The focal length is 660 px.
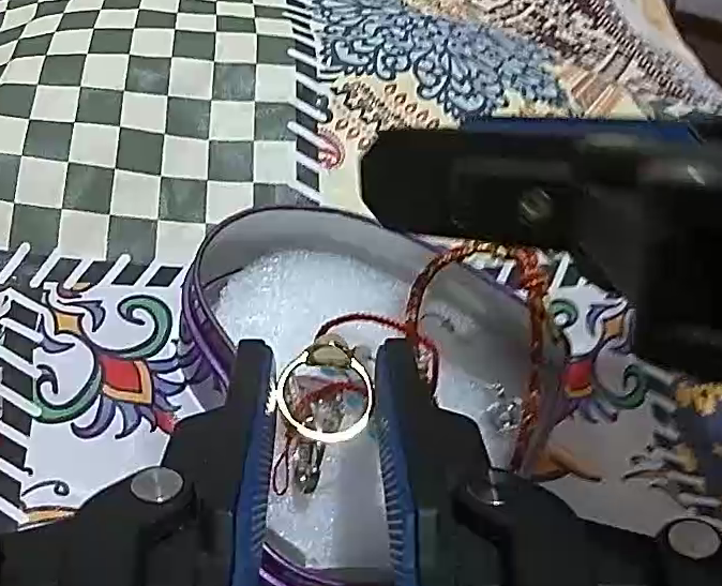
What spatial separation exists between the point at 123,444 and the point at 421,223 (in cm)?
9.6

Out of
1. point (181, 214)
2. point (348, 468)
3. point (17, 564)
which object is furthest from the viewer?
point (181, 214)

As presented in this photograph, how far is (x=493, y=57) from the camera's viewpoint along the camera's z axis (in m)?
0.260

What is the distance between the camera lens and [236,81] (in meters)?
0.212

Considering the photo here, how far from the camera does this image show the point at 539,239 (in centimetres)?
9.2

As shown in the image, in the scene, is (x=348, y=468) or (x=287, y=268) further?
(x=287, y=268)

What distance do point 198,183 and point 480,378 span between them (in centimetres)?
10.4

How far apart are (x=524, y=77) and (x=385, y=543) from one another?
0.195m

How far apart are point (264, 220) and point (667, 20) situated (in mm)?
677

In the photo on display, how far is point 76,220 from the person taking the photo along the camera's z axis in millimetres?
181

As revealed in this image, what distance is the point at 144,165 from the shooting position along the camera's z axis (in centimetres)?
19.4

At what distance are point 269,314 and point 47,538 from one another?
0.099 m

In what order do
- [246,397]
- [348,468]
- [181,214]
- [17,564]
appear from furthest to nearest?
[181,214] > [348,468] > [246,397] > [17,564]

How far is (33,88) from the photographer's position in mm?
187

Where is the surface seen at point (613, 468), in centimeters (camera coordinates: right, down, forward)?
(7.9, 5.7, 19.2)

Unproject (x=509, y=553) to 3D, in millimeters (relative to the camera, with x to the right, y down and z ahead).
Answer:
(18, 31, 73)

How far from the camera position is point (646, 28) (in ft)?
1.928

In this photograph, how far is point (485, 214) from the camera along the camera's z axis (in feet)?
0.320

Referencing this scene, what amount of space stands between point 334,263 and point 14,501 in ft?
0.341

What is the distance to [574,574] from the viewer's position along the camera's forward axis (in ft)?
0.222

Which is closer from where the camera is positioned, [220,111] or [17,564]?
[17,564]

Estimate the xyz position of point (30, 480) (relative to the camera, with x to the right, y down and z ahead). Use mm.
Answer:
(-79, 48, 141)

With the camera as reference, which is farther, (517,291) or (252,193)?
(252,193)
